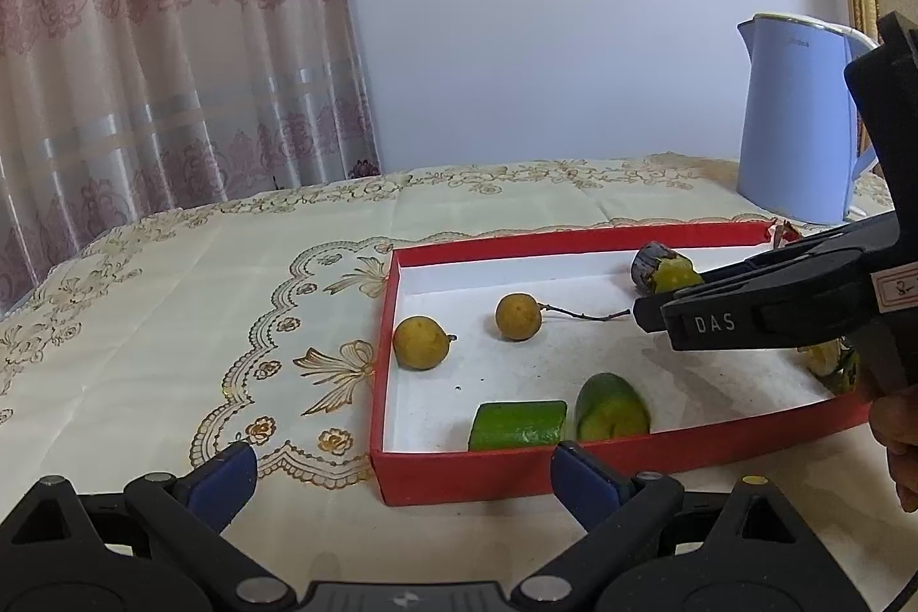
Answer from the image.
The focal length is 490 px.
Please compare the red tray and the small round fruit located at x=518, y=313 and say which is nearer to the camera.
the red tray
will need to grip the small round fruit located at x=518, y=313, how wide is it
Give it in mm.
27 mm
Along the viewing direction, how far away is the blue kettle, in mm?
372 mm
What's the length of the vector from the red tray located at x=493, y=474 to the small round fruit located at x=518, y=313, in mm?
114 mm
